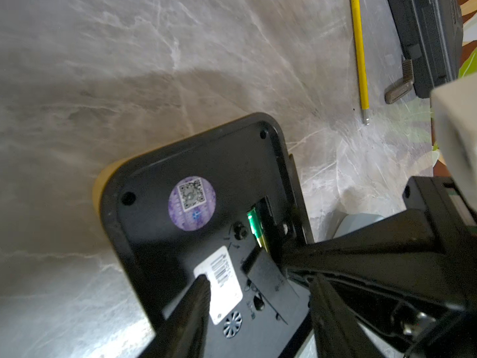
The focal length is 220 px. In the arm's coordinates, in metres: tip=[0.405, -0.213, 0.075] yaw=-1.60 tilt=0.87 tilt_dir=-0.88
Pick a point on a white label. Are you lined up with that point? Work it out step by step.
White label: pixel (226, 295)
Where the gripper would land if it went straight down: (227, 270)
Error right in the picture ≈ 0.000 m
Error up in the picture ≈ -0.011 m
Picture right, in the arm's axes = (cos(yaw), sin(yaw)) = (cos(-1.60), sin(-1.60)) = (-0.029, -1.000)
Picture up, in the arm's axes = (-sin(yaw), cos(yaw)) = (1.000, -0.029)
Move = error right · picture right + error up · picture up = 0.000 · (-0.029, -1.000) + (-0.011) · (1.000, -0.029) = (-0.011, 0.000) m
Target = tip + move = (0.405, -0.213) + (-0.011, 0.000) = (0.394, -0.213) m
Distance to move = √((-0.011)² + 0.000²) = 0.011 m
Lined up (within 0.02 m)? 0.011 < 0.02, so yes
